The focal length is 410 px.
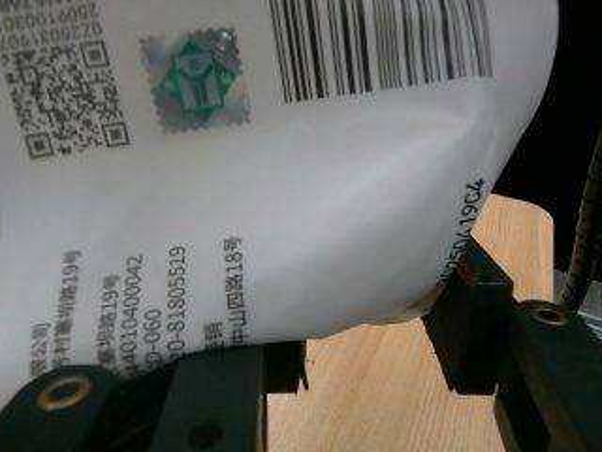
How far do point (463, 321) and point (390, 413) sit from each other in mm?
144

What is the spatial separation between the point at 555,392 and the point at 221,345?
0.160ft

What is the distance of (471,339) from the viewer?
0.07 m

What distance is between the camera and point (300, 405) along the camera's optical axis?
0.20m

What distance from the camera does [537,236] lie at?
1.044 ft

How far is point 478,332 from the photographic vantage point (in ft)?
0.24

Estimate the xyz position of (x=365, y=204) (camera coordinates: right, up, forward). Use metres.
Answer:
(0.010, 0.003, 0.063)

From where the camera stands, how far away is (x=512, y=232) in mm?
321

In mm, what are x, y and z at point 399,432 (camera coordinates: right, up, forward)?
(46, -97, 188)

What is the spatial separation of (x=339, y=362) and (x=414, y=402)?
0.143 ft

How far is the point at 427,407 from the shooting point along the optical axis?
0.20 meters

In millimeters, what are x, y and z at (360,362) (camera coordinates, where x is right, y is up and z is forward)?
(32, -74, 220)

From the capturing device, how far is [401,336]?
23.5cm

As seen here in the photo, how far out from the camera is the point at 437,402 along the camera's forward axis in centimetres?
20.0

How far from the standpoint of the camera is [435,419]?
0.19m

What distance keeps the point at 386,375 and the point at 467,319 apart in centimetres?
15.5
